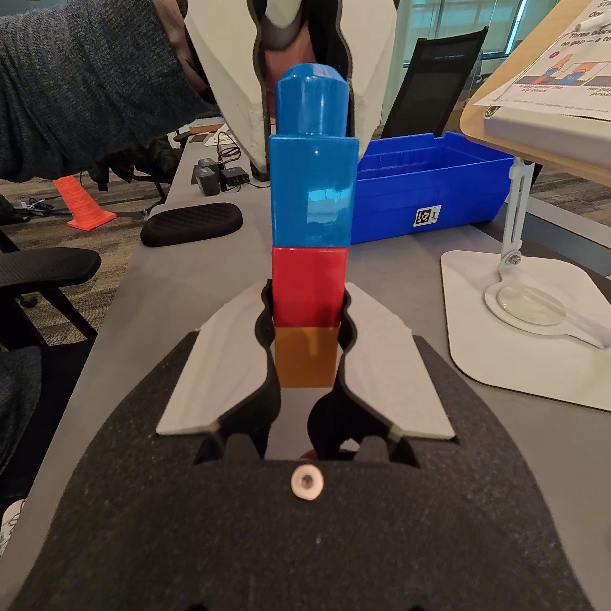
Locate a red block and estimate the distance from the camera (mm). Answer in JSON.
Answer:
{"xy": [309, 280], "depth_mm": 108}

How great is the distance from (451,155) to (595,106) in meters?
0.391

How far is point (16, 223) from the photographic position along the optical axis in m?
2.510

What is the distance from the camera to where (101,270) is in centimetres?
178.8

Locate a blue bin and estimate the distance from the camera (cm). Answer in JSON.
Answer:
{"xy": [429, 185], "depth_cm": 36.6}

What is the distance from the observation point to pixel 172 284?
14.63 inches

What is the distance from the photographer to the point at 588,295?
298 millimetres

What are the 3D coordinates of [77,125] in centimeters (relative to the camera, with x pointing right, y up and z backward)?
(-19.1, 15.1, -21.5)

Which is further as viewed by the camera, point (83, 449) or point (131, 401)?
point (83, 449)

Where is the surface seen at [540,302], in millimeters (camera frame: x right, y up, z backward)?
(260, 3, -283)

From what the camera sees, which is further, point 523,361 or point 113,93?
point 523,361

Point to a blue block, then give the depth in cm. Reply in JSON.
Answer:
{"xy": [312, 191], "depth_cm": 9.4}

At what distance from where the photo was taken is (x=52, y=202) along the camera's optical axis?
283.5 cm

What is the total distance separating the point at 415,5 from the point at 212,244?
5.577m

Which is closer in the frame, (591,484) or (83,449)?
(591,484)

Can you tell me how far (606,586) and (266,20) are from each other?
0.351 metres

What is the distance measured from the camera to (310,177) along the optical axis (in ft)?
0.303

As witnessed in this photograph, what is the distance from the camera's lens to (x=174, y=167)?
176.8 centimetres

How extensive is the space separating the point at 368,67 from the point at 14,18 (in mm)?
283

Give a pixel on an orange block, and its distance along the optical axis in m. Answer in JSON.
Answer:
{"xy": [305, 357], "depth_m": 0.125}

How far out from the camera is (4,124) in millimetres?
205

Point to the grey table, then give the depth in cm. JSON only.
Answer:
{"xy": [198, 297], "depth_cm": 34.8}
